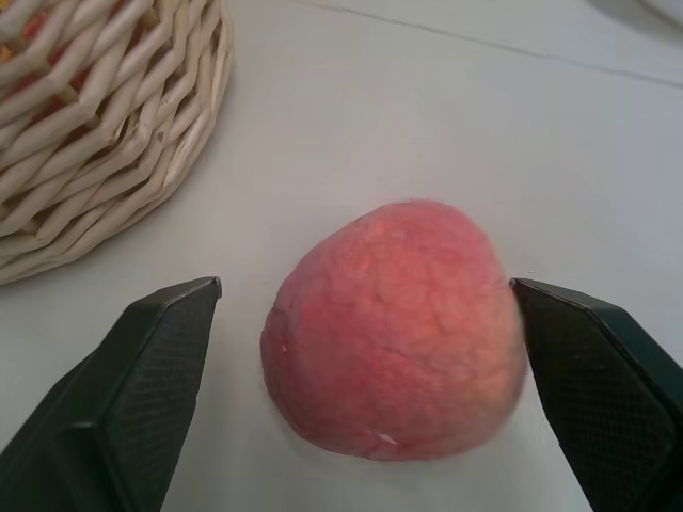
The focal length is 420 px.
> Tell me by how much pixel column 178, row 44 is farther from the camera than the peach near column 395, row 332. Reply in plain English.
Roughly 0.046 m.
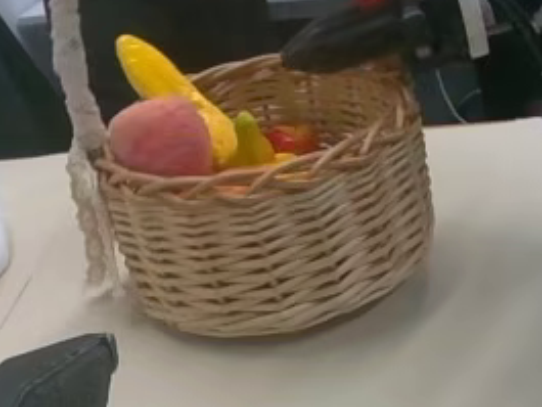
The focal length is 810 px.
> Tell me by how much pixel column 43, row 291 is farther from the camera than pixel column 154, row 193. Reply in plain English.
Roughly 0.138 m.
